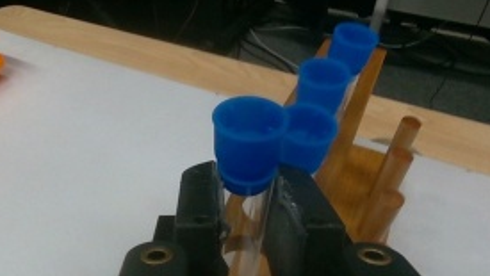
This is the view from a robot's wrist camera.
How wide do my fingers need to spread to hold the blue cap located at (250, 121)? 1.2 cm
